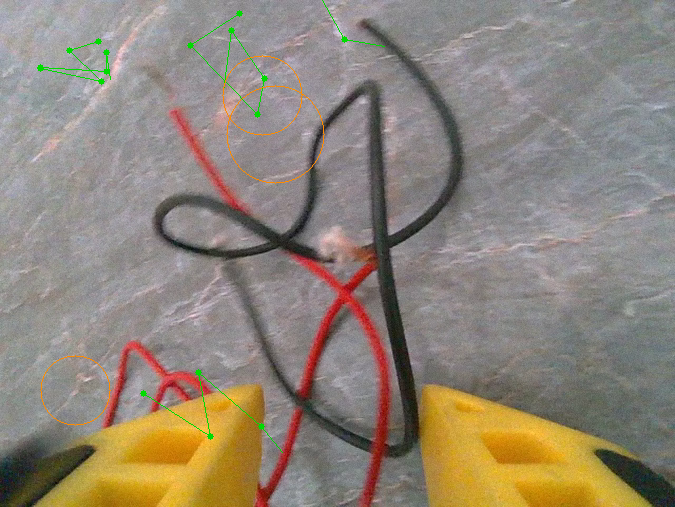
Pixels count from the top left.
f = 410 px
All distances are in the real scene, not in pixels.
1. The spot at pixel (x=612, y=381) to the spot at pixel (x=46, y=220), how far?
About 0.298 meters
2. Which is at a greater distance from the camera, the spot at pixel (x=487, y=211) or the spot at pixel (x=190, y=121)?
The spot at pixel (x=190, y=121)
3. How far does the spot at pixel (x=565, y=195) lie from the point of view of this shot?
About 0.108 meters
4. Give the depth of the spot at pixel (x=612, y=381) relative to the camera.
About 0.096 meters
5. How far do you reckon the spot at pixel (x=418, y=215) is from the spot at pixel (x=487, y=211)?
About 0.021 meters
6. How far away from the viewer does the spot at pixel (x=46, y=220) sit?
About 0.254 meters
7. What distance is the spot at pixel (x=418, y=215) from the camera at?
About 0.128 meters
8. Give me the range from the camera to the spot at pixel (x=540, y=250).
About 0.109 meters
